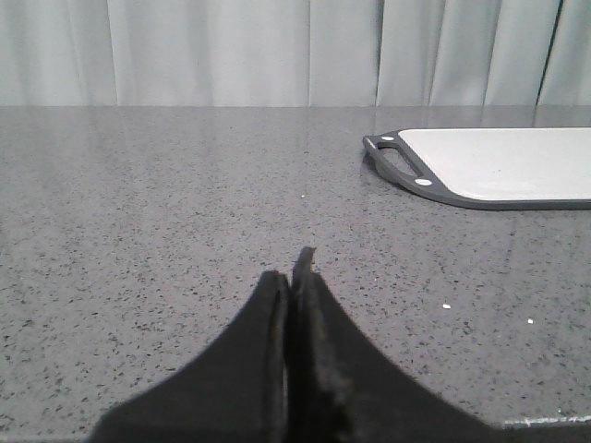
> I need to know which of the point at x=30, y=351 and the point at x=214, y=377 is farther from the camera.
the point at x=30, y=351
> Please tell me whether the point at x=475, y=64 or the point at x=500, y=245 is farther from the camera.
the point at x=475, y=64
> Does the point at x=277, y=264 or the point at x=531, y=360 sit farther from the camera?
the point at x=277, y=264
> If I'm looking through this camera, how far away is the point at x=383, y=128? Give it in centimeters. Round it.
approx. 64 cm
